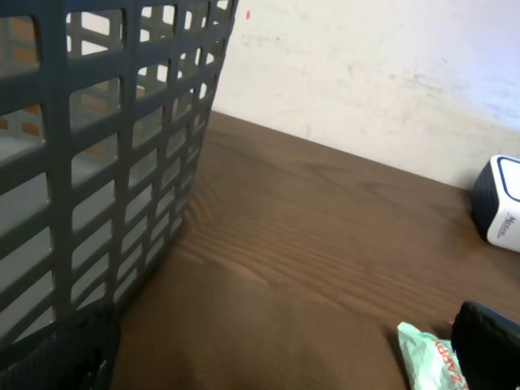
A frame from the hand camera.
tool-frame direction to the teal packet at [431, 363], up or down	down
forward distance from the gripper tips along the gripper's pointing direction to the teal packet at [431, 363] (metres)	0.109
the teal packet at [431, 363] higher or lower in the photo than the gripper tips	lower
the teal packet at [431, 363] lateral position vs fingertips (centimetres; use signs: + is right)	+11.1
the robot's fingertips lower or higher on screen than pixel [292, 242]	lower
